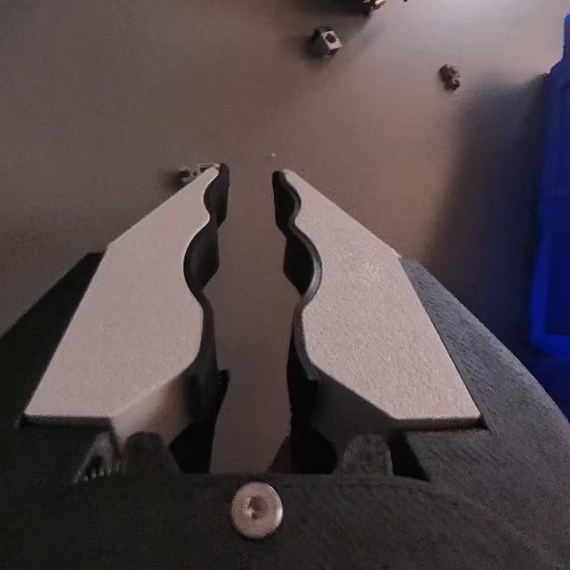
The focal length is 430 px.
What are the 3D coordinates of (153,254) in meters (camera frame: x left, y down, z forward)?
(0.029, -0.007, 0.093)

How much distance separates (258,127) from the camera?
18.0 cm

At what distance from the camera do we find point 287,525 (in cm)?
5.5

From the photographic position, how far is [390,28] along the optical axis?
226 millimetres

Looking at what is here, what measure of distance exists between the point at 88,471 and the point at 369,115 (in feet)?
0.636

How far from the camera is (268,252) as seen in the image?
171mm

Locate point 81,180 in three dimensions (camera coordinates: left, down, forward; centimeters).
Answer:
(7.4, -3.8, 14.8)

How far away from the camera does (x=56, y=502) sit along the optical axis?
54mm

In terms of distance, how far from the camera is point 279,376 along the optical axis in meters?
0.164

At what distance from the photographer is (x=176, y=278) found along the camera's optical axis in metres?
0.088

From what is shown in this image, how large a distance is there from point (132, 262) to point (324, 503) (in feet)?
0.194

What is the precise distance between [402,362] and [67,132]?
14.2cm

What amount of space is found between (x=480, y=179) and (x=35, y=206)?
20.7cm

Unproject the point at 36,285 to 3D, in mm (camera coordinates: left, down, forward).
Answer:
(82, -1, 137)

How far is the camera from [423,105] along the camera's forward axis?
0.222 meters

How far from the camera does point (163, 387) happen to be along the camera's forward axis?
70mm
